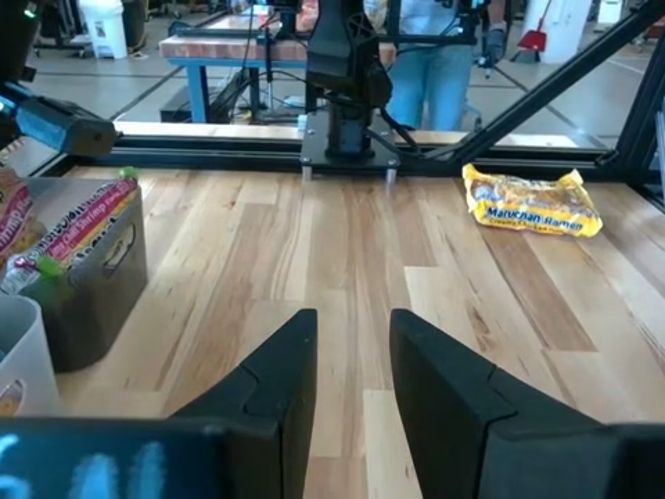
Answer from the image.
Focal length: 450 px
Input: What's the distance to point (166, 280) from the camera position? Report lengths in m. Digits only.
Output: 0.389
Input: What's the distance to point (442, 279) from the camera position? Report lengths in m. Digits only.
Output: 0.406
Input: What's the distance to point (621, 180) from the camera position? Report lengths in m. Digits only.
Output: 0.591
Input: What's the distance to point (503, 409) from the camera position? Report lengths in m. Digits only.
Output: 0.062
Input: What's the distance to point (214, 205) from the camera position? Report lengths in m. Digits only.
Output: 0.508
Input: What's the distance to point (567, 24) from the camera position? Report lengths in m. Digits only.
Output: 4.581
